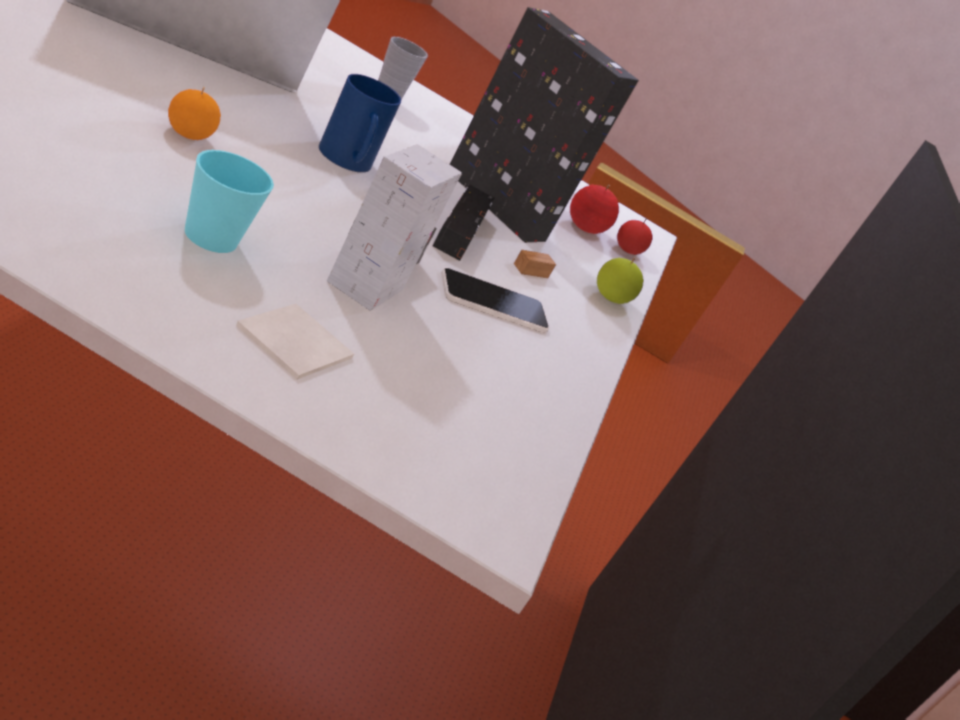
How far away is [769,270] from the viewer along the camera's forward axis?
466.0cm

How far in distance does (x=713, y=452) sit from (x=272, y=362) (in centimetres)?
108.4

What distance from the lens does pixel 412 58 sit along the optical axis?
1756 millimetres

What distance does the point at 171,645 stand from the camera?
1.73 meters

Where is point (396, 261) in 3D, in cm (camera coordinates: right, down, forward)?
(-9.7, -11.4, 121.7)

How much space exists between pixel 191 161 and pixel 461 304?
0.39 metres

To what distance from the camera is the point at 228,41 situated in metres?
1.58

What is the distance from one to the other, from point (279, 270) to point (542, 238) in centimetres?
53.6

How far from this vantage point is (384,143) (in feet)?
5.49

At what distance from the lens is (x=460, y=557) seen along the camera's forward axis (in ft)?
3.23

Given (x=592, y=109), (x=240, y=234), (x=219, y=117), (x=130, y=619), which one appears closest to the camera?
(x=240, y=234)

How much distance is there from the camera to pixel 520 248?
1590mm

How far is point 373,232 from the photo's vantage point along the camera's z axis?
120.8cm

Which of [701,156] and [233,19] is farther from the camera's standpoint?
[701,156]

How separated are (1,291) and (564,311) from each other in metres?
0.75

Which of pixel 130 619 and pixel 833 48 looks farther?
pixel 833 48

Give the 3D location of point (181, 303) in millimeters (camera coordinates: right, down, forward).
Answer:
(-310, -59, 1089)

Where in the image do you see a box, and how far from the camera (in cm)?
(463,222), 147.8 cm
